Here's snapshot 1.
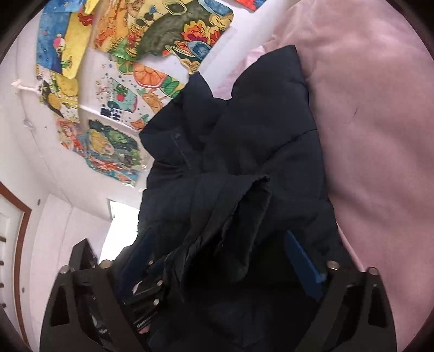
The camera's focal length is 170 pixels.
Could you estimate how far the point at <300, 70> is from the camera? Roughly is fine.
13 cm
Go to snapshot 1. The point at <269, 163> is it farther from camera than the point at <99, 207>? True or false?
false
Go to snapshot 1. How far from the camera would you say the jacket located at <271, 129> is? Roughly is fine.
13 cm
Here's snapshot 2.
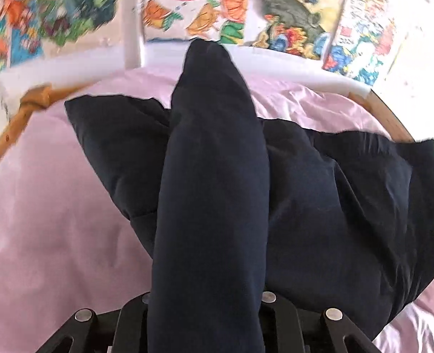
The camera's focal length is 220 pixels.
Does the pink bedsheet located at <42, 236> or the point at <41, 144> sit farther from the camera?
the point at <41, 144>
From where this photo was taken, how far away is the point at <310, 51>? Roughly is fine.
55 cm
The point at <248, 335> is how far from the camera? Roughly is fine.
6 cm
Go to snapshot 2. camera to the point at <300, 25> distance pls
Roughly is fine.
49 cm
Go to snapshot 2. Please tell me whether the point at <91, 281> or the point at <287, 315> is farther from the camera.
the point at <91, 281>
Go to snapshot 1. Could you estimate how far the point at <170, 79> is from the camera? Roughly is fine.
41 cm
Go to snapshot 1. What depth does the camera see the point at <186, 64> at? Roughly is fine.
36 cm
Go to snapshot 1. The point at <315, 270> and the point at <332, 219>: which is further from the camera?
the point at <332, 219>
